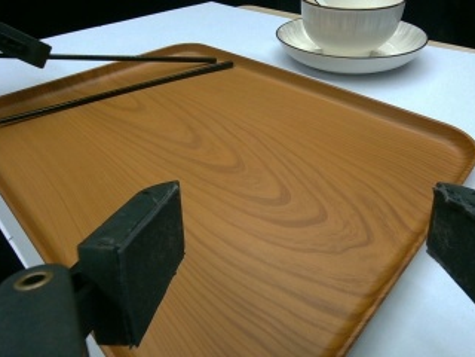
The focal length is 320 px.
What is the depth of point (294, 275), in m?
0.168
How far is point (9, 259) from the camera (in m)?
0.186
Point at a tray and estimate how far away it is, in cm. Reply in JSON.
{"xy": [306, 165], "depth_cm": 23.7}
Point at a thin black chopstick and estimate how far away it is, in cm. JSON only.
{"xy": [208, 69], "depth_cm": 36.9}
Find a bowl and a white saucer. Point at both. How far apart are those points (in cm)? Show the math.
Bowl: at (351, 26), depth ≈ 32.8 cm
White saucer: at (370, 63), depth ≈ 33.0 cm
Gap across the image ≈ 4.2 cm
Depth gap = 33.0 - 32.8 = 0.2 cm
Total distance = √(gap across the image² + depth gap²) = √(4.2² + 0.2²) = 4.2 cm
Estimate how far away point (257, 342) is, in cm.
14.2
